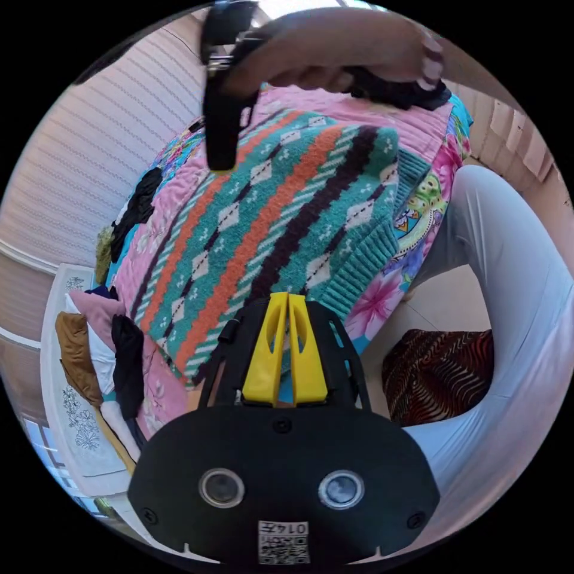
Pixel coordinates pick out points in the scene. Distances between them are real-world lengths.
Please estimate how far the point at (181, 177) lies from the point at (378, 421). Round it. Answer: 87 centimetres.
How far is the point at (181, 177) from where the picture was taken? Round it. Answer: 52 centimetres.
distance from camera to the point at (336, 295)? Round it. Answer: 21 centimetres.
